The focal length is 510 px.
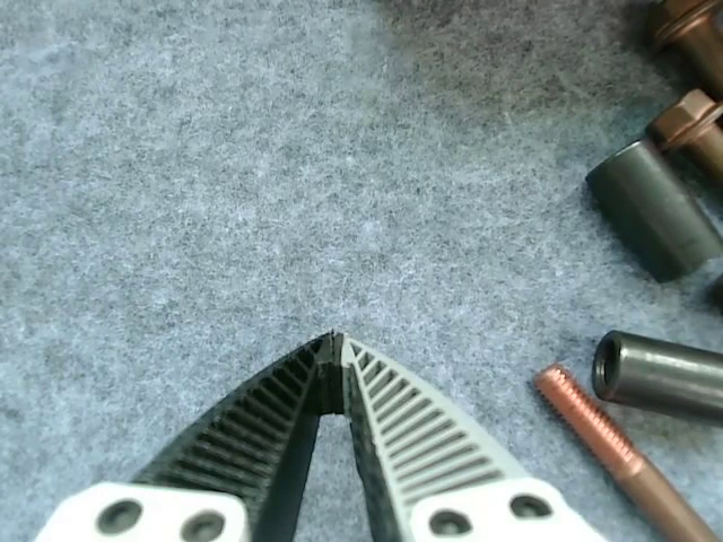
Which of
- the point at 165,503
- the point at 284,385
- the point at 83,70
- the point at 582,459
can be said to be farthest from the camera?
the point at 83,70

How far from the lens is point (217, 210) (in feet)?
0.461

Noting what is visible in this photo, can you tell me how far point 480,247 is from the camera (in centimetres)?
13.4

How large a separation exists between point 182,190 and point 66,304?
0.045m

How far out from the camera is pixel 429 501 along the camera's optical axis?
73 millimetres

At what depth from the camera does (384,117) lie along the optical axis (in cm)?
14.0

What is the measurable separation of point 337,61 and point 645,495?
0.434ft

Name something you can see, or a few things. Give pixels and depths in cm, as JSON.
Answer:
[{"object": "copper bolt", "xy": [610, 446], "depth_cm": 11.7}]

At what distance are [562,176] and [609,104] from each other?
0.023m

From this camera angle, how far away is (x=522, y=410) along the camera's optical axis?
12.9 cm

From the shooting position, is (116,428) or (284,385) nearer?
(284,385)

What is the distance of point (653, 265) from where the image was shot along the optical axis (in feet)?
0.404

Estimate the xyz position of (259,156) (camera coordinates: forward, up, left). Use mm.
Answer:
(141, 30, 26)

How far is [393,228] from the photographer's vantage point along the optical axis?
0.136 m

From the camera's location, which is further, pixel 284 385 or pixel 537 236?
pixel 537 236

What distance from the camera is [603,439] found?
11.8 centimetres

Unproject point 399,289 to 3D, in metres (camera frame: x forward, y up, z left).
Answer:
(0.134, -0.007, -0.012)

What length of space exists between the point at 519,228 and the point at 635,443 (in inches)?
2.35
